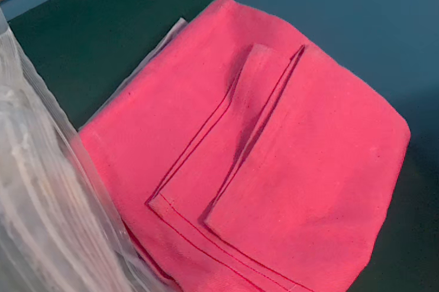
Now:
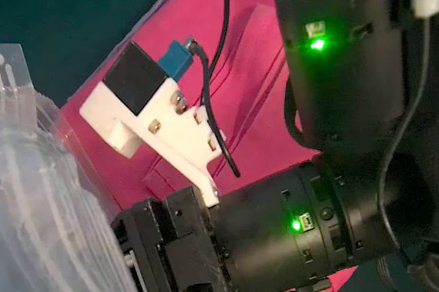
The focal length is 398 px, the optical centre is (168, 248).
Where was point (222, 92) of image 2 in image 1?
[222, 123]
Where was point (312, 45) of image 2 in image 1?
moved
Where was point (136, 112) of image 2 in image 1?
moved
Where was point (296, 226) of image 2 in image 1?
moved
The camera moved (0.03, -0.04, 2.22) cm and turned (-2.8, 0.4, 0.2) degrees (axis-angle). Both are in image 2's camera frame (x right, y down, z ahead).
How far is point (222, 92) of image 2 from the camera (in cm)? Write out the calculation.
In image 1: (222, 123)
Lens distortion: small, but non-square pixels can throw off triangulation
Depth ≈ 37.1 cm
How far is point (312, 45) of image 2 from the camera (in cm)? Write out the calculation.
In image 1: it moved, so can't triangulate
Depth ≈ 14.4 cm
